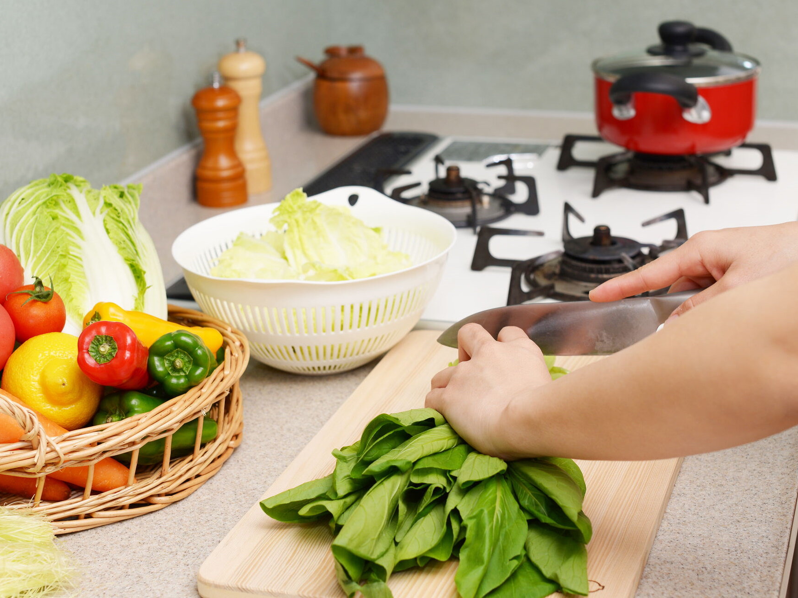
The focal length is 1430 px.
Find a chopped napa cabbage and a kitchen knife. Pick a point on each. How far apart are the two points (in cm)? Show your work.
Chopped napa cabbage: pixel (309, 247), depth ≈ 128.5 cm
Kitchen knife: pixel (578, 322), depth ≈ 114.9 cm
Gap in the image plane ≈ 23.5 cm
Depth gap = 128.5 - 114.9 = 13.6 cm
Straight-line distance = √(gap in the image plane² + depth gap²) = √(23.5² + 13.6²) = 27.2 cm
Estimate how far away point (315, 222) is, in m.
1.290
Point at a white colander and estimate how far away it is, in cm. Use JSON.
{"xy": [321, 304], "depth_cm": 119.6}
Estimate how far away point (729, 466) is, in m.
1.126
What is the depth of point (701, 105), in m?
1.656
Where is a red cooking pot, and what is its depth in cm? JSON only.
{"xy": [677, 94], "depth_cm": 160.7}
